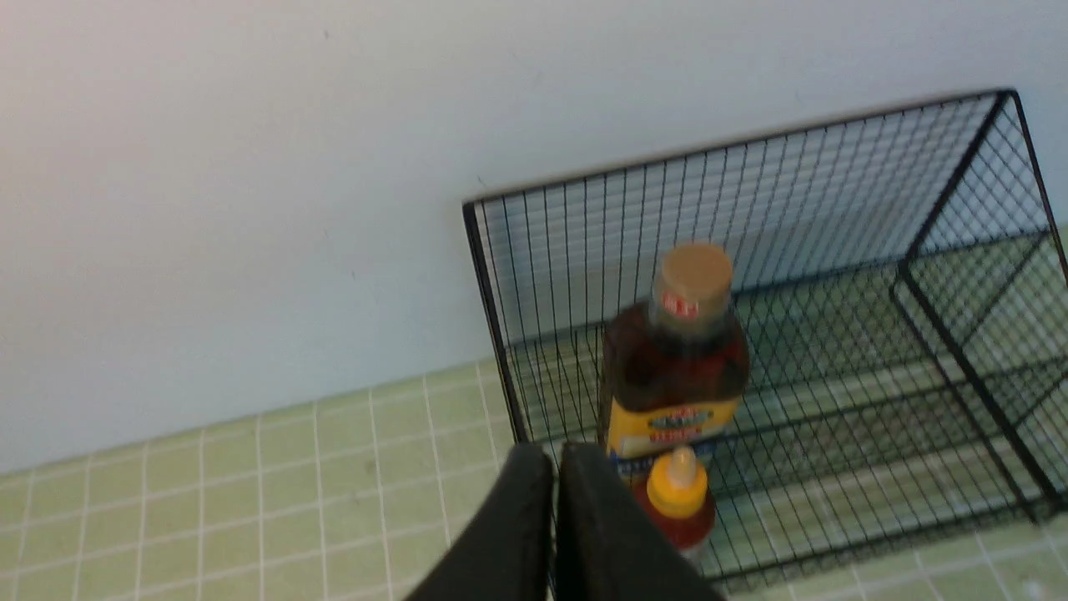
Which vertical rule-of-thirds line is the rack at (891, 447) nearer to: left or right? Right.
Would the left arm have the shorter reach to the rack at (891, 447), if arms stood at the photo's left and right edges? No.
